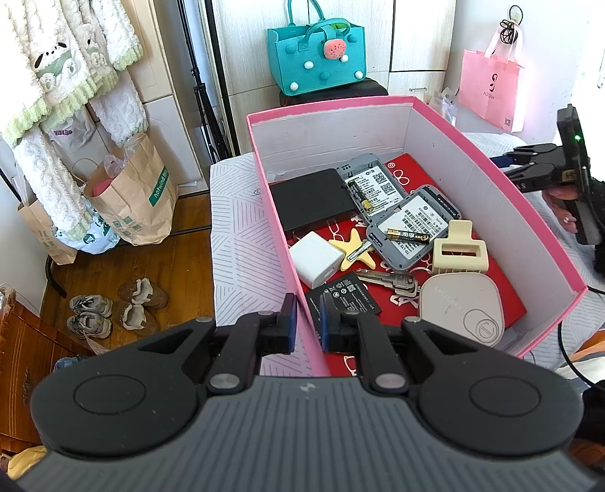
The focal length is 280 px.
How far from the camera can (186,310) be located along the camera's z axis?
3.105 ft

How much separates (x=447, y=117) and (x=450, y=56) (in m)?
0.316

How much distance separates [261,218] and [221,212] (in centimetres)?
5.4

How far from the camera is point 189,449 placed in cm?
3.7

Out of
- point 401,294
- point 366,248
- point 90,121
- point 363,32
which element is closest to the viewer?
point 401,294

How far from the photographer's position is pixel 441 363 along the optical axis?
0.062m

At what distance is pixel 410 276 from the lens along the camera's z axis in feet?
0.808

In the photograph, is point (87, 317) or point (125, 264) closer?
point (87, 317)

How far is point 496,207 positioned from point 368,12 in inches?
38.56

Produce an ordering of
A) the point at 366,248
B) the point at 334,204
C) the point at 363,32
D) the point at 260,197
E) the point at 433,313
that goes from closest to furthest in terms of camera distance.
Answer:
the point at 433,313 < the point at 366,248 < the point at 334,204 < the point at 260,197 < the point at 363,32

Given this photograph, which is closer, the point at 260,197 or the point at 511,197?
the point at 511,197

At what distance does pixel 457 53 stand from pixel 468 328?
1.322m

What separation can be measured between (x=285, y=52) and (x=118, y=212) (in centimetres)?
71.2

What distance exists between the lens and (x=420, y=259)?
24.4cm

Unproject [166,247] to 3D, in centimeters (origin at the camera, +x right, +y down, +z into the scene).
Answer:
(-60.4, 6.0, 112.2)

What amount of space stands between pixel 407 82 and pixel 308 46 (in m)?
0.617

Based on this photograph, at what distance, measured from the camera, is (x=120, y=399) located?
44mm

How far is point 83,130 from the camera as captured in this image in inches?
32.04

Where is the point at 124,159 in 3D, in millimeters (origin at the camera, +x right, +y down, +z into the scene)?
(-602, -248, 778)

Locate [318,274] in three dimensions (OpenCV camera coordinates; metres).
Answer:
(0.011, 0.035, 0.241)

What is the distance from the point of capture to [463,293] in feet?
0.656

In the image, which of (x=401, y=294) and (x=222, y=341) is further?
(x=401, y=294)

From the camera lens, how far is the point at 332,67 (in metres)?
0.769
